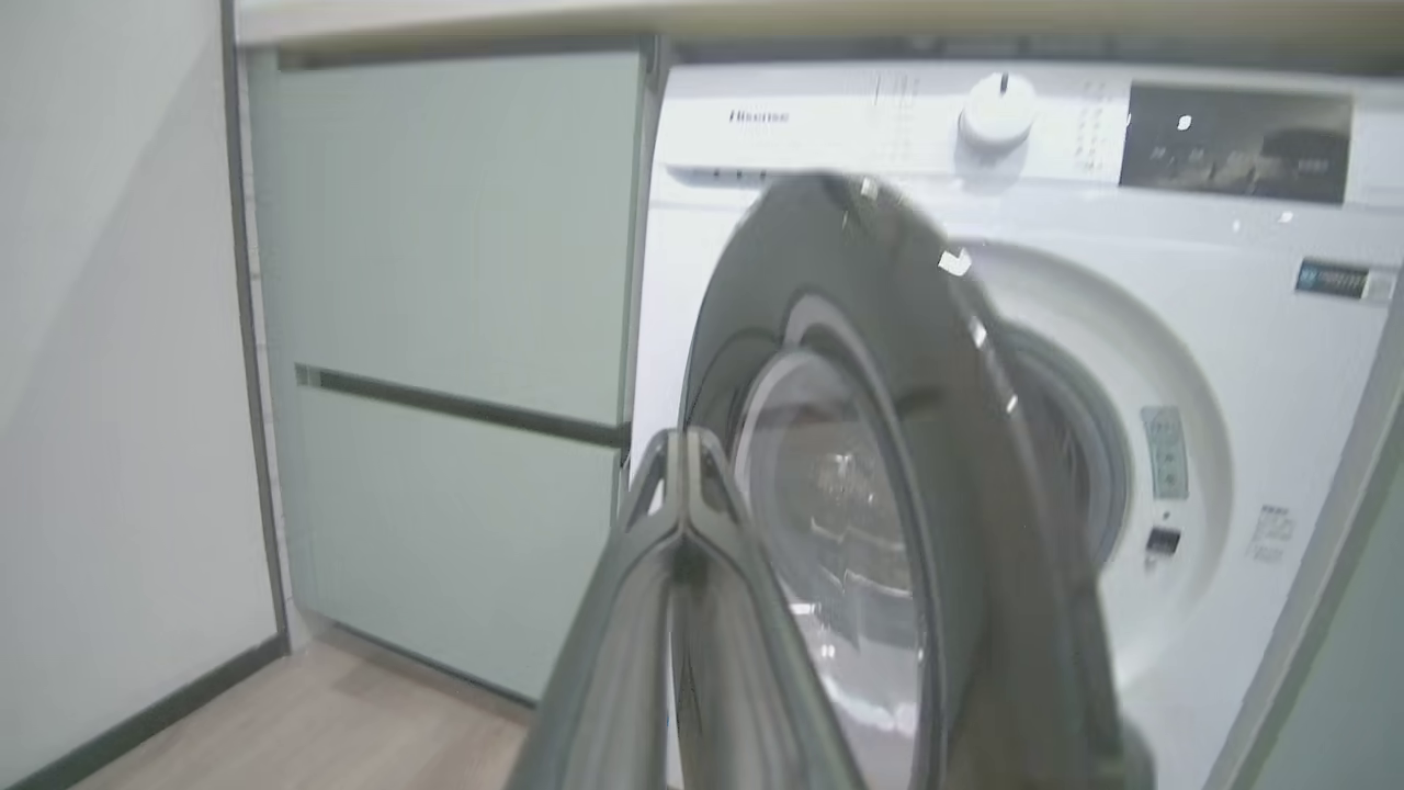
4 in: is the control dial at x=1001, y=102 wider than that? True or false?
False
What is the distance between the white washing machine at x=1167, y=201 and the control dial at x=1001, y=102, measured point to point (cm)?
Close to 14.6 cm.
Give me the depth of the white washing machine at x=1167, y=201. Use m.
Depth: 0.400 m.
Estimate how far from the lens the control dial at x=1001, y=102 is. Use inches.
The control dial at x=1001, y=102 sits about 16.7 in away.
